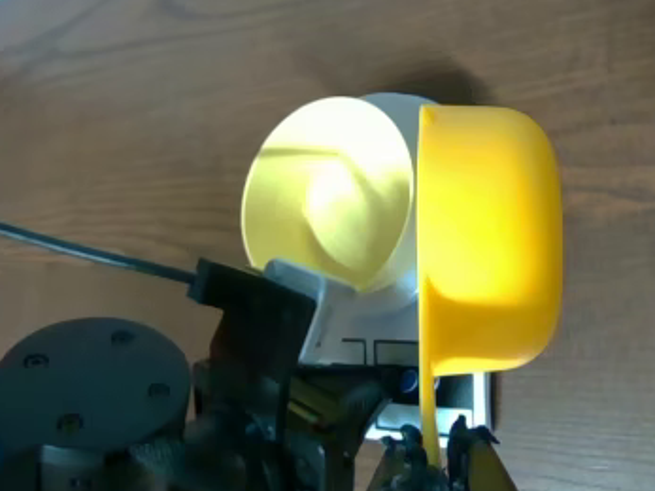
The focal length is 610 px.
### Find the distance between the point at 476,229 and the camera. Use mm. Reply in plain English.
The depth of the point at 476,229 is 99 mm.

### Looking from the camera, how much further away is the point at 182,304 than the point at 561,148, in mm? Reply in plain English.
Taking the point at 561,148 as the reference, the point at 182,304 is farther away by 179 mm.

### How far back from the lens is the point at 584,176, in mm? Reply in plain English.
Measured from the camera, the point at 584,176 is 341 mm away.

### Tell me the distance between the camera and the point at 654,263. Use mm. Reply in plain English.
The camera is separated from the point at 654,263 by 308 mm.

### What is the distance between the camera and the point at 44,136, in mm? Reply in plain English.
The point at 44,136 lies at roughly 712 mm from the camera.

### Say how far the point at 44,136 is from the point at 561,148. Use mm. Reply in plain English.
The distance from the point at 44,136 to the point at 561,148 is 571 mm.

